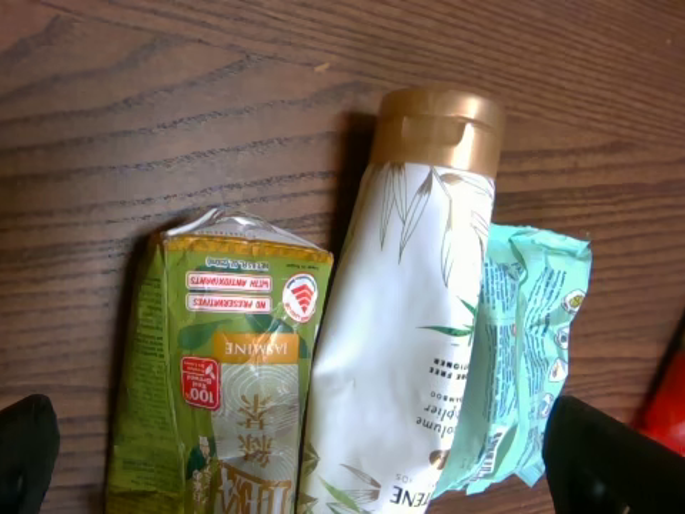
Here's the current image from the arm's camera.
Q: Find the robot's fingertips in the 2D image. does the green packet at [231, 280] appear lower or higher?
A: higher
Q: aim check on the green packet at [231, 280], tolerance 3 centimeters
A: yes
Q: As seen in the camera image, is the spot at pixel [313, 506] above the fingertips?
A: no
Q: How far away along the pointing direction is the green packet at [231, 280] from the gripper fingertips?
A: 4.5 centimeters
